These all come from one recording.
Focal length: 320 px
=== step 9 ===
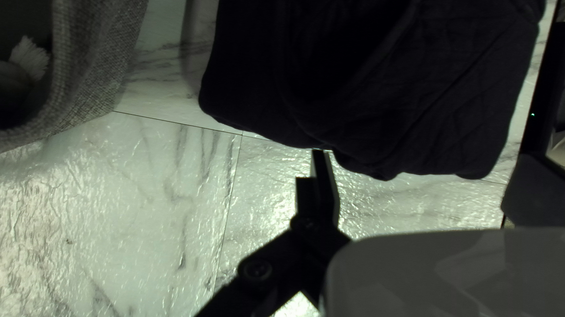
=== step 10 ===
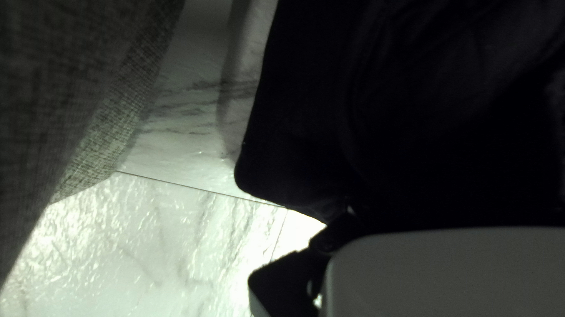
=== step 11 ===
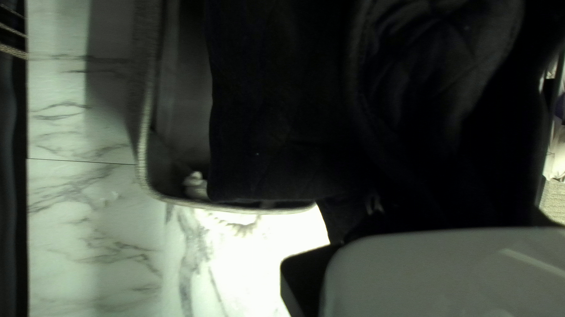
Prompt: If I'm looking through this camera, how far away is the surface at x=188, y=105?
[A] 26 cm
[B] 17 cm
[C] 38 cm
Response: C

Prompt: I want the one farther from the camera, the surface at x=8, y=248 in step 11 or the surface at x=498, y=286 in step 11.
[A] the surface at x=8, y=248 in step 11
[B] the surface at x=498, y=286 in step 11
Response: A

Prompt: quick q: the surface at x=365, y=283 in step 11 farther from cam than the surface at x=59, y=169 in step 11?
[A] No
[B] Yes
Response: A

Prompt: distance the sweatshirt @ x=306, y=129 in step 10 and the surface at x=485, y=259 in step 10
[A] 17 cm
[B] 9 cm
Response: B

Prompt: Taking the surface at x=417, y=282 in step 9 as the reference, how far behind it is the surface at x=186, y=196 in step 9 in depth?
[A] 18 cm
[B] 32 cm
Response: A

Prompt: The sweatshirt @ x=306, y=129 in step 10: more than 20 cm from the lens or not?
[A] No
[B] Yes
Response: A

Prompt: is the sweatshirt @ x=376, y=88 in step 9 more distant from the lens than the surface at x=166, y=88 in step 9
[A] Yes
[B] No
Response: B

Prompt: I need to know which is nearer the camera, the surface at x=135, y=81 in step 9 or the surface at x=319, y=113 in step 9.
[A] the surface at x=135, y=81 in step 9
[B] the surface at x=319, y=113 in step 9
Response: B

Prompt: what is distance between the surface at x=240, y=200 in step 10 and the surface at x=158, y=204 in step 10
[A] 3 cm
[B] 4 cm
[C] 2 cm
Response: B

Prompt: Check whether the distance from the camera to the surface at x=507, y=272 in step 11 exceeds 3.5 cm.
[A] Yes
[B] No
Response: A

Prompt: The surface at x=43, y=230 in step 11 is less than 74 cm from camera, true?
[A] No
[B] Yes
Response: B

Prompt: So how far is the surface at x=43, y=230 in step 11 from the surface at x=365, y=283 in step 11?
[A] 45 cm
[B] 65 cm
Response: A

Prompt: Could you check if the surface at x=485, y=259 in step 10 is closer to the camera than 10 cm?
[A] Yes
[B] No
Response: A

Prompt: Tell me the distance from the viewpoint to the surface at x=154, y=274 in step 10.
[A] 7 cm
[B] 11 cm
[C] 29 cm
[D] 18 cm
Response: D

